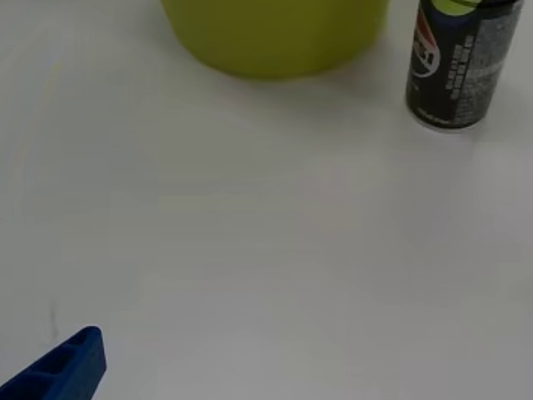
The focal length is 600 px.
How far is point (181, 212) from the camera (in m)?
0.326
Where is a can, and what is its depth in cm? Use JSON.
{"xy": [471, 0], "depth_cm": 27.8}
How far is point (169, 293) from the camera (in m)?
0.297
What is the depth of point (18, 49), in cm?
40.4
